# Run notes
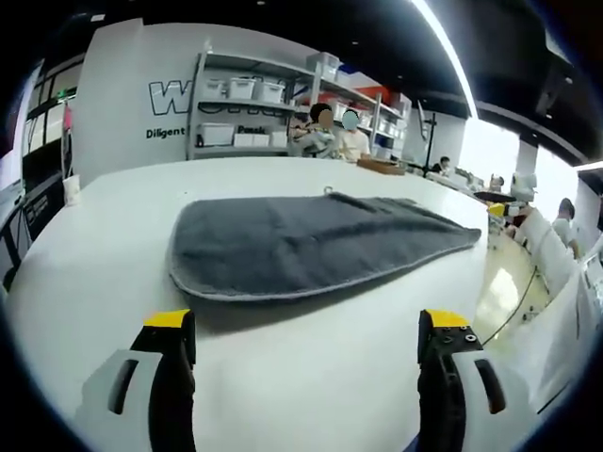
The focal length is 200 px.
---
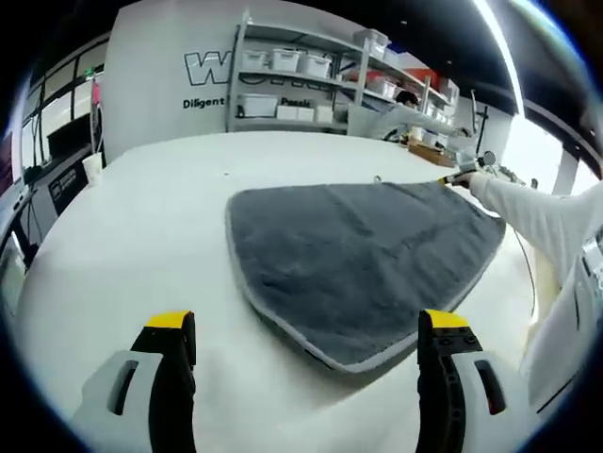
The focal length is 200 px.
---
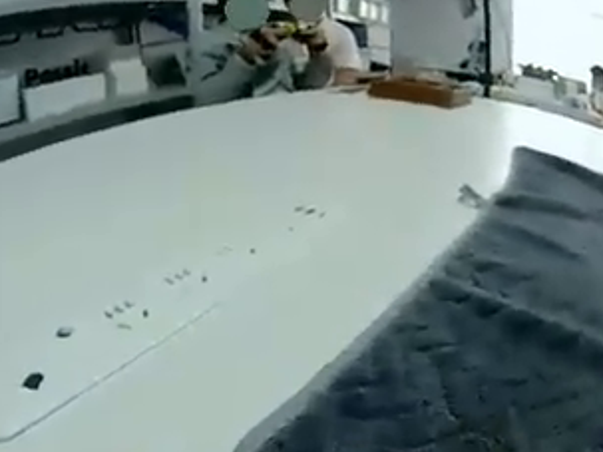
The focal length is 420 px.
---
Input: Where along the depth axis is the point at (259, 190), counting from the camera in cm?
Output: 37.0 centimetres
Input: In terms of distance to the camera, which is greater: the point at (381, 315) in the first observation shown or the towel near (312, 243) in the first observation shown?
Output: The towel near (312, 243) in the first observation shown
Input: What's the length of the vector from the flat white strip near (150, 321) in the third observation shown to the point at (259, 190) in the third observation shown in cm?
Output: 19.9 centimetres
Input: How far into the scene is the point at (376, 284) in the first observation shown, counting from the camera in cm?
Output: 23.8 centimetres
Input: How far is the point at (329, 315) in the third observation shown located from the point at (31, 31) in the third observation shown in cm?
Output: 256.8 centimetres
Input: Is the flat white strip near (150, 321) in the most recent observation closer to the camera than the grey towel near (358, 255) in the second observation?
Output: Yes
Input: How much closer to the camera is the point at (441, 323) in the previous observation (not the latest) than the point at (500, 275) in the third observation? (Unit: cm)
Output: 15.7 centimetres
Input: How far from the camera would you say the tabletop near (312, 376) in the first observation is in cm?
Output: 12.5 centimetres
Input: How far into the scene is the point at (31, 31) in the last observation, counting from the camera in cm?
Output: 188.3 centimetres
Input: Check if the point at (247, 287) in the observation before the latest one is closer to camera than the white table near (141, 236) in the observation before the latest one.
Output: Yes
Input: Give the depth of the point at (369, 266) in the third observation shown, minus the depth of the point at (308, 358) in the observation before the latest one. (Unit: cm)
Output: 11.4 centimetres
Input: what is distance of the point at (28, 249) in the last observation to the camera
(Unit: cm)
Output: 26.5 centimetres
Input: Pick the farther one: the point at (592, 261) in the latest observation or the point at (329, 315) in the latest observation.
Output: The point at (592, 261) in the latest observation
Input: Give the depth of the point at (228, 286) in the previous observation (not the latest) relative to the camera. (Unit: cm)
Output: 18.0 centimetres
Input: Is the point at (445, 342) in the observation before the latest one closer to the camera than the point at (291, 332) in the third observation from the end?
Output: Yes
